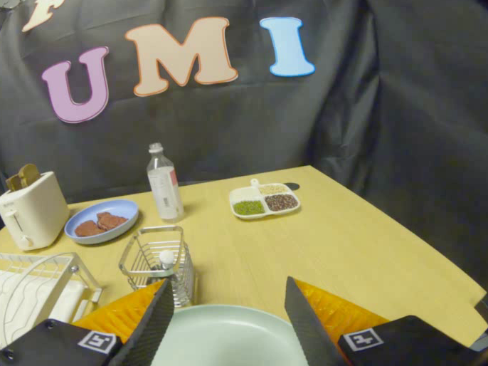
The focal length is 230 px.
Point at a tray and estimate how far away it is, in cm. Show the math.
Location: (247, 193)
Endpoints: (229, 202), (293, 192)
Span in the image = sqrt((293 - 229)**2 + (202 - 192)**2) = 65 px
Physical span ~ 16.4 cm
Distance = focal length * physical span / span in the image = 230 * 16.4 / 65 = 58.0 cm
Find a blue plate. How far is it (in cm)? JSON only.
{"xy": [120, 207], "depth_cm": 59.9}
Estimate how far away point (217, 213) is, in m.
0.556
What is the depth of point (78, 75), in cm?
62.2
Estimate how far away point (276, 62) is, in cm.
72.4
